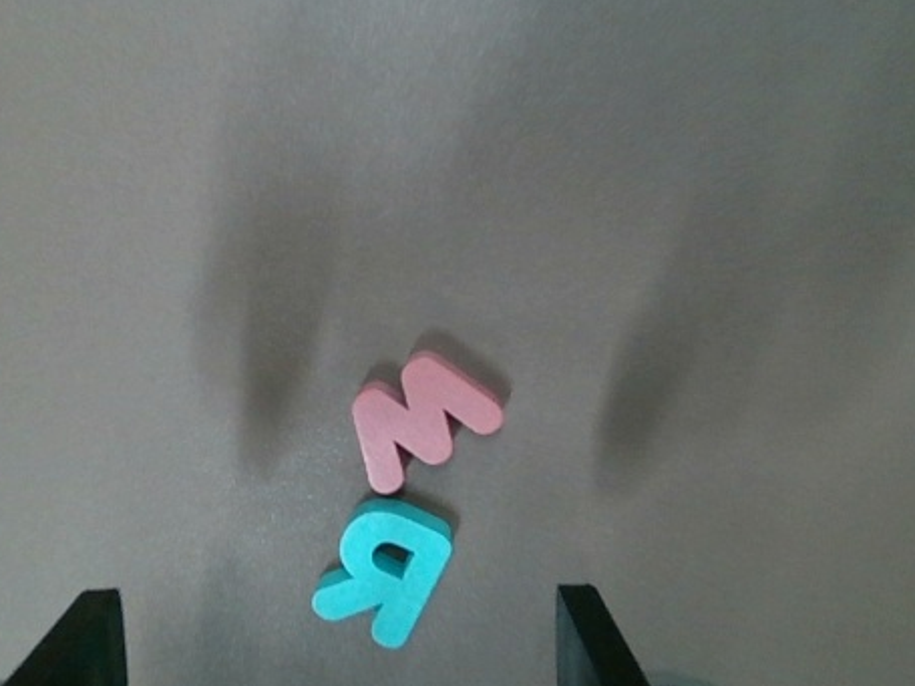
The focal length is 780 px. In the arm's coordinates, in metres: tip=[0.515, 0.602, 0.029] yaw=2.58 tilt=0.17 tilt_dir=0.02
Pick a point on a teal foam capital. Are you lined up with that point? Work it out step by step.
Teal foam capital: at (387, 572)
Going straight down, the gripper lands at: (361, 544)
Offset right in the picture ~ 0.006 m
Offset up in the picture ~ -0.008 m
Picture right, in the arm's axes = (cos(yaw), sin(yaw)) = (cos(2.58), sin(2.58)) = (-0.846, 0.533)
Picture up, in the arm's axes = (-sin(yaw), cos(yaw)) = (-0.533, -0.846)
Move = offset right * picture right + offset up * picture up = 0.006 * (-0.846, 0.533) + (-0.008) * (-0.533, -0.846) = (-0.001, 0.010) m
Goal = tip + move = (0.515, 0.602) + (-0.001, 0.010) = (0.514, 0.612) m
Length of the move = sqrt((-0.001)**2 + 0.010**2) = 0.010 m
Lined up (within 0.02 m)? 0.010 < 0.02, so yes
